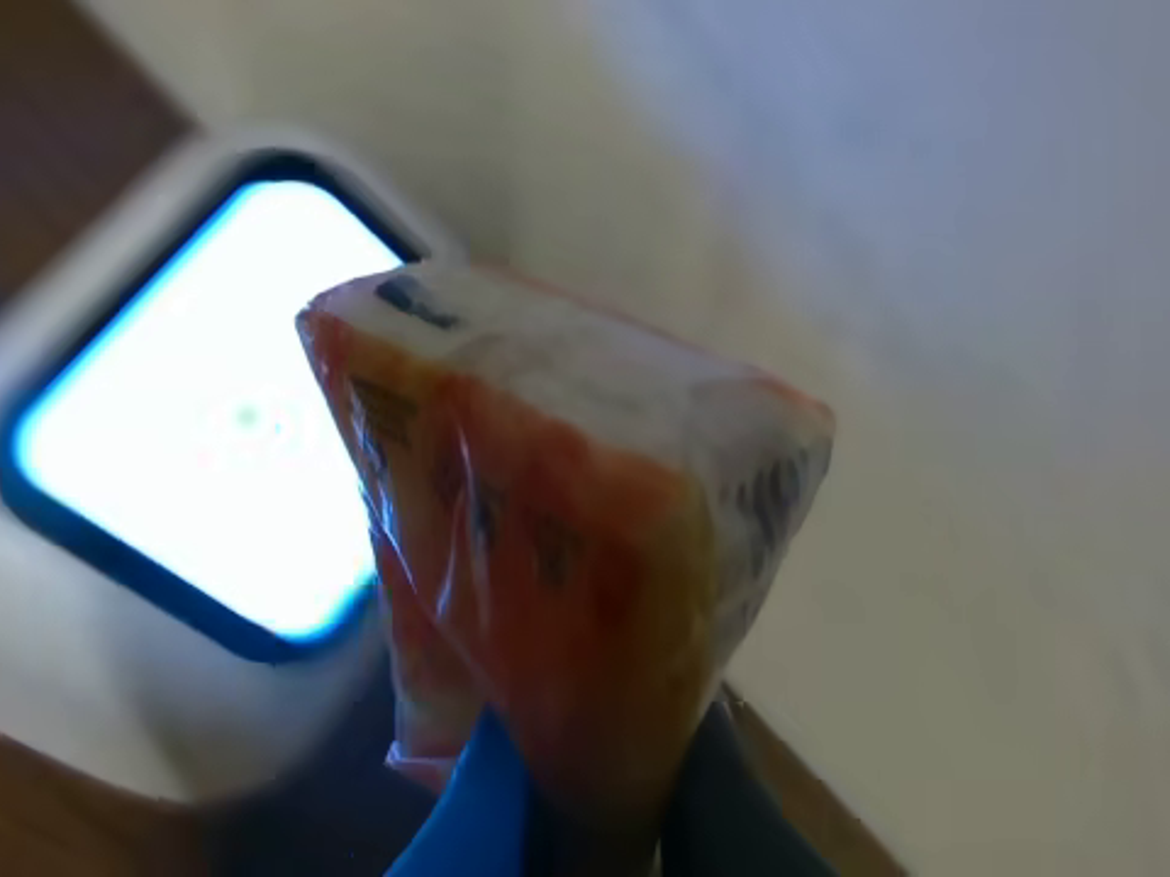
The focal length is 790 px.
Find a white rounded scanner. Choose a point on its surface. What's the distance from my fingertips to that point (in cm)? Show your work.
Where the fingertips would meet: pixel (578, 725), depth ~ 9.5 cm
White rounded scanner: pixel (174, 707), depth ~ 12.8 cm
Ahead = object depth - fingertip depth = 12.8 - 9.5 = 3.3 cm
Right of the fingertips ~ -6.6 cm
Down from the fingertips ~ 1.0 cm
Total distance = sqrt(ahead**2 + right**2 + down**2) = sqrt(3.3**2 + (-6.6)**2 + 1.0**2) = 7.4 cm
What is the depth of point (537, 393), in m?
0.07
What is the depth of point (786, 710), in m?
0.32
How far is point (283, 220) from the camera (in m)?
0.15
